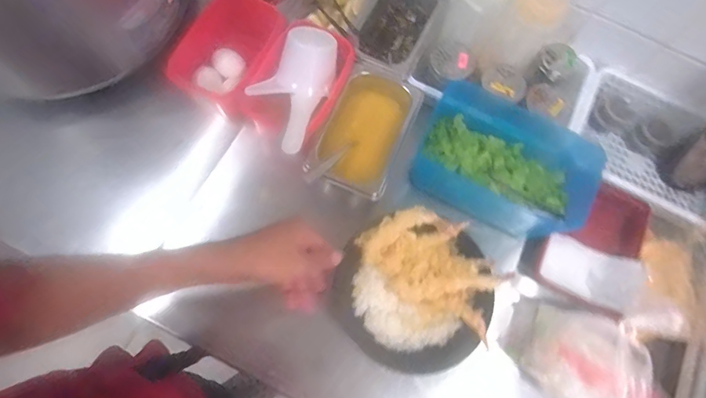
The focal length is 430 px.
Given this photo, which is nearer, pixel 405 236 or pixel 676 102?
pixel 405 236

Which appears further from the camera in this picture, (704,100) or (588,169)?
(704,100)

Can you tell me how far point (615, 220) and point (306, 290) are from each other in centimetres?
45.6

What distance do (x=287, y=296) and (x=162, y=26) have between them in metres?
0.396

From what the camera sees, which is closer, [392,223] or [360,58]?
[392,223]

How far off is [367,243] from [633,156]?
0.445 m

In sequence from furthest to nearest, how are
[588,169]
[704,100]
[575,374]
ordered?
[704,100] → [588,169] → [575,374]

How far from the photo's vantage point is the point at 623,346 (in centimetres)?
49.6

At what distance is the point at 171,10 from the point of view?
22.42 inches

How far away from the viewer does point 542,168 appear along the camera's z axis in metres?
0.595

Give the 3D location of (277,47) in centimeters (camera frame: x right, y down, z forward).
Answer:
(-9.9, -19.8, 56.2)

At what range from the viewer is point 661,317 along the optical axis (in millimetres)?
487

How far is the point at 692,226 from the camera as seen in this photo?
57.6 centimetres

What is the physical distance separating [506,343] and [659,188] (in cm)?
33.3

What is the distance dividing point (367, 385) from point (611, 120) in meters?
0.523

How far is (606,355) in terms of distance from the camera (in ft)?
1.613

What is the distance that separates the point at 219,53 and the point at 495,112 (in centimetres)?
38.7

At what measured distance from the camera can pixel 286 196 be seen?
0.657m

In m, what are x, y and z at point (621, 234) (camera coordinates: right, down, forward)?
(0.382, 0.051, 0.611)

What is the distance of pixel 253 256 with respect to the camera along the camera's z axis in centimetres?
40.0

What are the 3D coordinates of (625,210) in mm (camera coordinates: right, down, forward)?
(387, 16, 610)

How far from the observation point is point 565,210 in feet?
1.747

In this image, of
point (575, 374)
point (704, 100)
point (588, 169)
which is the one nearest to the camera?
point (575, 374)
